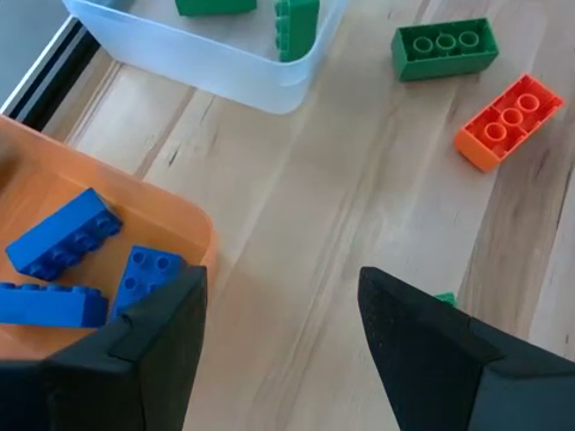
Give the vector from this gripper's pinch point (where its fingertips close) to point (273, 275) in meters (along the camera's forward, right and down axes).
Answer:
(0.140, -0.010, 0.019)

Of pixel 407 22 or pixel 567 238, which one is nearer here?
pixel 567 238

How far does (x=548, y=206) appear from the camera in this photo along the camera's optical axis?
0.265 metres

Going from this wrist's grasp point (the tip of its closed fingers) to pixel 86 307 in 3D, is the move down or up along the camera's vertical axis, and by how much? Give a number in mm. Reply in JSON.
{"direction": "down", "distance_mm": 33}

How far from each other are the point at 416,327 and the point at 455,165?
8.62 inches

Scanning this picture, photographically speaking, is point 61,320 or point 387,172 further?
point 387,172

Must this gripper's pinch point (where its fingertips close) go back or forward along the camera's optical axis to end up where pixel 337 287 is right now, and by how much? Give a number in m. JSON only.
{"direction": "forward", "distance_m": 0.138}

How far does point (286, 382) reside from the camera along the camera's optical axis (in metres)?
0.230

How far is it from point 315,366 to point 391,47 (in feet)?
0.785

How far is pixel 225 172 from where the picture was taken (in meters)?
0.271

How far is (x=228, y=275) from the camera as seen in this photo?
0.249 meters

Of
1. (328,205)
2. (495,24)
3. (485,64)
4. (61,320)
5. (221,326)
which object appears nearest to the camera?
(61,320)

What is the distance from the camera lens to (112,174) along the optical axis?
0.716 feet

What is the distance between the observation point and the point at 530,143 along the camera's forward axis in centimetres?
27.9

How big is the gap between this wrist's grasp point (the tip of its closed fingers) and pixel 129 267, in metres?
0.153

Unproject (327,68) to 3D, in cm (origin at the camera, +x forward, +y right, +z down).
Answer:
(29.8, 3.0, -11.1)

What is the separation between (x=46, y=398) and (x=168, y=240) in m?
0.231

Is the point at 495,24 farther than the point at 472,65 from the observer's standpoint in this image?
Yes

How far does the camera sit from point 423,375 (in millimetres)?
79

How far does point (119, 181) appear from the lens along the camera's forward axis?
229 mm

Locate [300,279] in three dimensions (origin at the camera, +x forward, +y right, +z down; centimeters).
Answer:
(24.9, 0.7, 4.1)

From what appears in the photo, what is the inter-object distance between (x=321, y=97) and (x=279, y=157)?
57 millimetres

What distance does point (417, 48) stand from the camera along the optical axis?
0.915ft

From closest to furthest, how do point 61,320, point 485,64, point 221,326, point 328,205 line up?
point 61,320, point 221,326, point 328,205, point 485,64

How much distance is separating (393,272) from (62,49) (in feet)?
0.971

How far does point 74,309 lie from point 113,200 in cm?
8.4

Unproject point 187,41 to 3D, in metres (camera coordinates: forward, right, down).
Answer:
(0.235, -0.062, -0.107)
